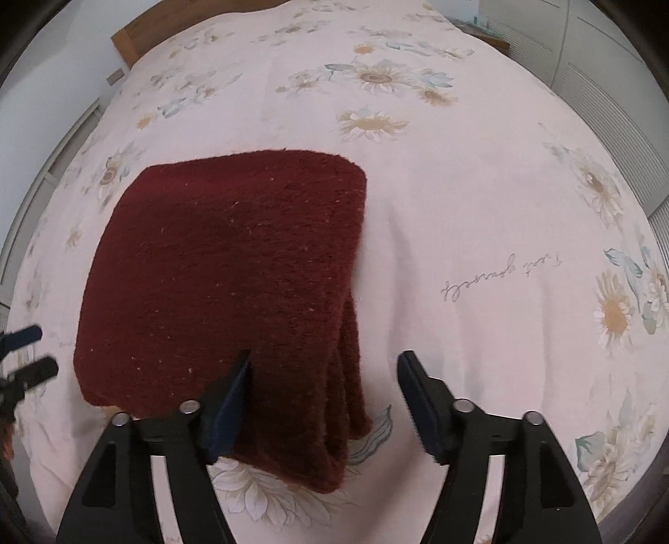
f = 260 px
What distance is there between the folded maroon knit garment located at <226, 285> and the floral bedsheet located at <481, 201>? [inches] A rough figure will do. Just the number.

9

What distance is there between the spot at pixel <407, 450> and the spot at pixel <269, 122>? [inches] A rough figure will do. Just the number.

15

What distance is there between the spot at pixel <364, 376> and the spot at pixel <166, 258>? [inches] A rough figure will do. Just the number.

6

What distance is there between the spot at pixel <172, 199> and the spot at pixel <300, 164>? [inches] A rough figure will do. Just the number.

4

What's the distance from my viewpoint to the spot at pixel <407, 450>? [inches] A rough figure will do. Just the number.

6

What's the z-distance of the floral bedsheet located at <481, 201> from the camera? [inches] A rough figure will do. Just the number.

8

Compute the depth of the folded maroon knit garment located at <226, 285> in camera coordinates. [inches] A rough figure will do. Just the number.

5

